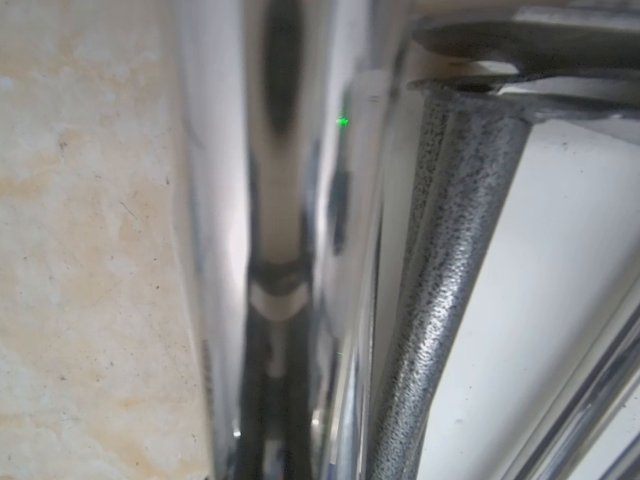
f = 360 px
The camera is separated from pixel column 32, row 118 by 15cm.
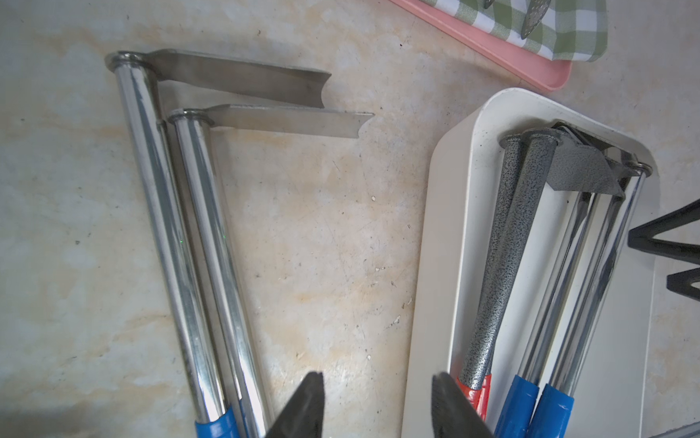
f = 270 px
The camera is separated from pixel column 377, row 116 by 26cm.
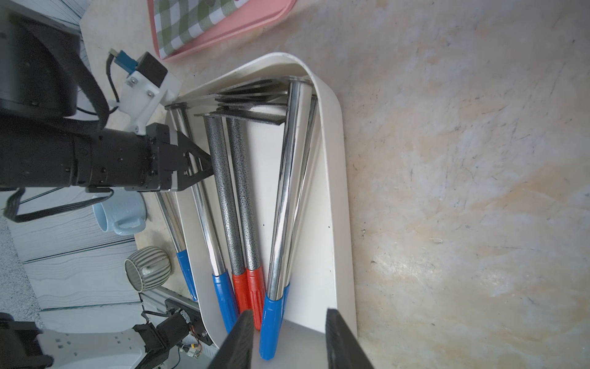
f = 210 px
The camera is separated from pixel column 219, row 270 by 33cm.
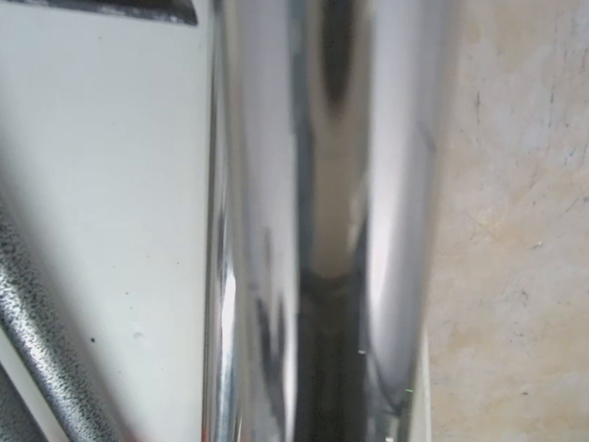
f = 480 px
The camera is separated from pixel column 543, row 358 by 24cm.
